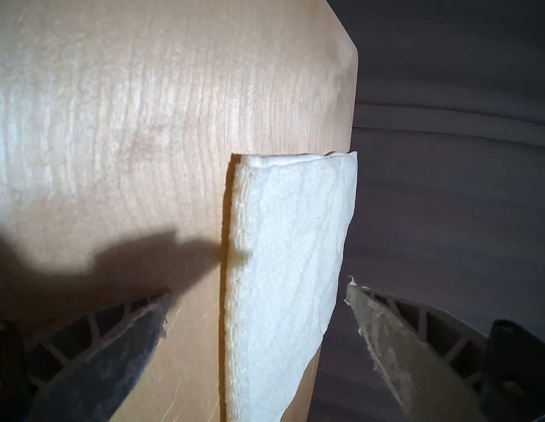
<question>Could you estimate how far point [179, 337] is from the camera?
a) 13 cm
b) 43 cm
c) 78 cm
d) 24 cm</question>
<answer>a</answer>
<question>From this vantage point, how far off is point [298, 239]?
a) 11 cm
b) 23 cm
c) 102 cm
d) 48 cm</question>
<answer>b</answer>
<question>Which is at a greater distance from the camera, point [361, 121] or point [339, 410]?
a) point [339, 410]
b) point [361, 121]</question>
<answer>a</answer>
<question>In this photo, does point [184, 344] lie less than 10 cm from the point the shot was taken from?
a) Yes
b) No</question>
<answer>b</answer>
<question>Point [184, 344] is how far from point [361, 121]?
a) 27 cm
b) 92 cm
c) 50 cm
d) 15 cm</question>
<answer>b</answer>
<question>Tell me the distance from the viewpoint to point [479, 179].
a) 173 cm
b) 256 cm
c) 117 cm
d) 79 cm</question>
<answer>d</answer>
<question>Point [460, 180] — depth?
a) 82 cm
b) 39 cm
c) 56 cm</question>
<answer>a</answer>
